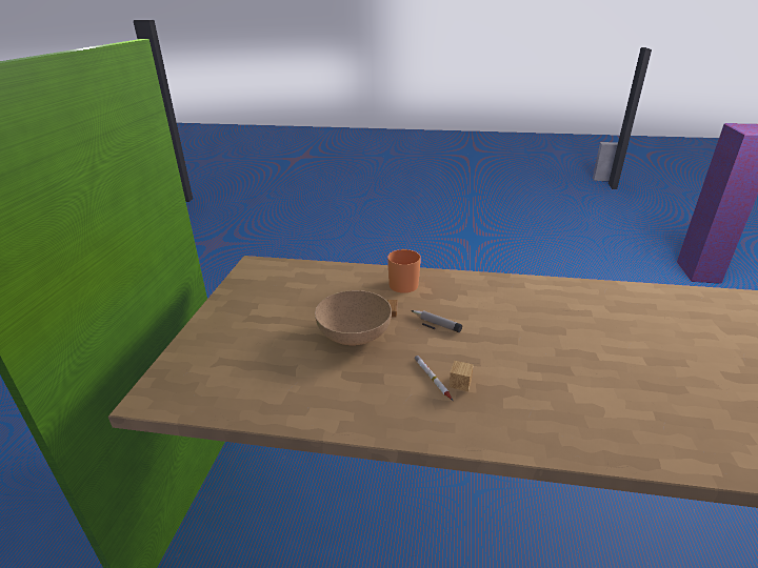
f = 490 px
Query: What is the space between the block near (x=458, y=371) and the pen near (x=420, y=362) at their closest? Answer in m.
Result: 0.010
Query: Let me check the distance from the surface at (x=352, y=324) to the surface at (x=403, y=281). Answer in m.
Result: 0.174
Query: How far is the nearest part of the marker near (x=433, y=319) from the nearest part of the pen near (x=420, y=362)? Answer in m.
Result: 0.113
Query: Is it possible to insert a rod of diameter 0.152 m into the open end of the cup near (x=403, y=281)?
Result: No
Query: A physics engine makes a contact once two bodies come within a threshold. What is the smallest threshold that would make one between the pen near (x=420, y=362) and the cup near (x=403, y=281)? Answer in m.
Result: 0.240
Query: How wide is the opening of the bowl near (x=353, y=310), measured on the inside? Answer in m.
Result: 0.151
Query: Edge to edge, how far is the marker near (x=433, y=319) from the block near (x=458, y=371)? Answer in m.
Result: 0.128
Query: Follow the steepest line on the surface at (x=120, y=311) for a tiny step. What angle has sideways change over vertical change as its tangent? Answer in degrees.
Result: 0
